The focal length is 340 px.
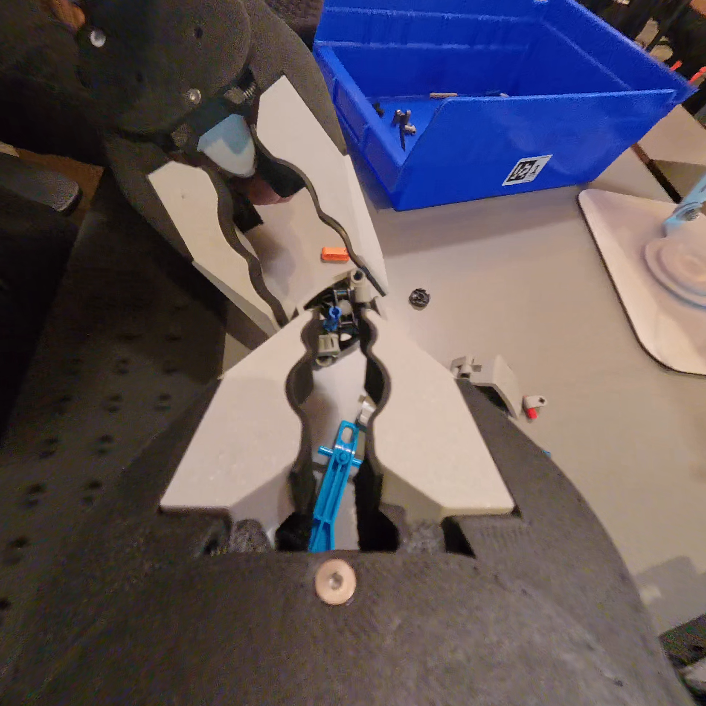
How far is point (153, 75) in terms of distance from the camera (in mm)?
135

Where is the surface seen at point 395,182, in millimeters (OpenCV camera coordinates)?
(34, -140, 278)

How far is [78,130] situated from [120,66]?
0.541 feet

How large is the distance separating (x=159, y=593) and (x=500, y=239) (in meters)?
0.36

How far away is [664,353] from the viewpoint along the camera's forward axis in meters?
0.29

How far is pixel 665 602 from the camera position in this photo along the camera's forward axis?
0.21 metres

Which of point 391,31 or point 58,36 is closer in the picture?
point 58,36

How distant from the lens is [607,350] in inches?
11.39

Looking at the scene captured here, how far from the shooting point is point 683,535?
8.94 inches

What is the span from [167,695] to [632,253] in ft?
1.49

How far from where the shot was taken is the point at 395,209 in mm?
317

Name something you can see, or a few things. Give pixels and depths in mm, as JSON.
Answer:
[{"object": "blue bin", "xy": [507, 113], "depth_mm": 255}, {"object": "table", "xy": [507, 290], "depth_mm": 300}]

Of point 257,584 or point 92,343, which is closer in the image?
point 257,584

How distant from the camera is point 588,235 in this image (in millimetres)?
358

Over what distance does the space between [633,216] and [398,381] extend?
438mm

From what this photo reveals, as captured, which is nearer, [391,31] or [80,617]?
[80,617]

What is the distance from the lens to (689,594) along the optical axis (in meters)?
0.21

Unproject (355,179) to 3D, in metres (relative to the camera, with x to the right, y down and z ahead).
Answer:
(0.001, -0.079, 0.154)
